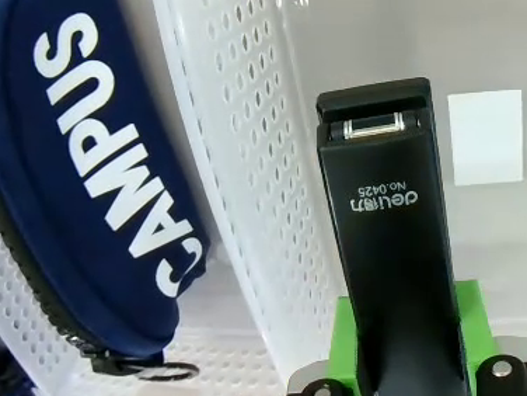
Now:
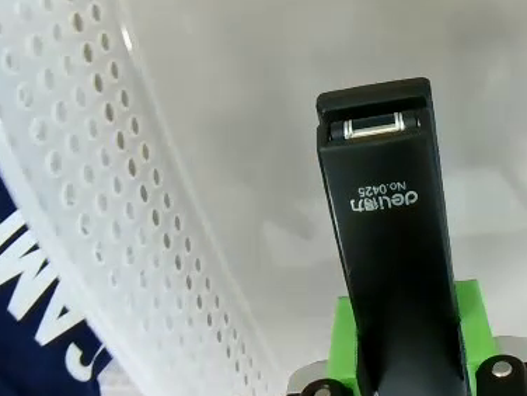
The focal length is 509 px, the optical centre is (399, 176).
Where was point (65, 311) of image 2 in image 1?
[160, 227]
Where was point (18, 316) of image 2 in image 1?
[115, 227]
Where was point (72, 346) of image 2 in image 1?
[163, 262]
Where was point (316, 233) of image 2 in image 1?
hidden
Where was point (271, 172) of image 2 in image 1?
hidden
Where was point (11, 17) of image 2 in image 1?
out of view
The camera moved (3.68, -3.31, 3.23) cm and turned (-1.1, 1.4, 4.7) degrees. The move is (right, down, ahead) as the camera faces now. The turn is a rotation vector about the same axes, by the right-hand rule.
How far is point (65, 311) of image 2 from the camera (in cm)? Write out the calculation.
Same point in image 1: (160, 227)
Lens distortion: too large to triangulate
Depth by eye ~ 20.1 cm
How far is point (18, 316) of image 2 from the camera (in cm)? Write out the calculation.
Same point in image 1: (115, 227)
Lens distortion: too large to triangulate
Depth by eye ~ 18.2 cm
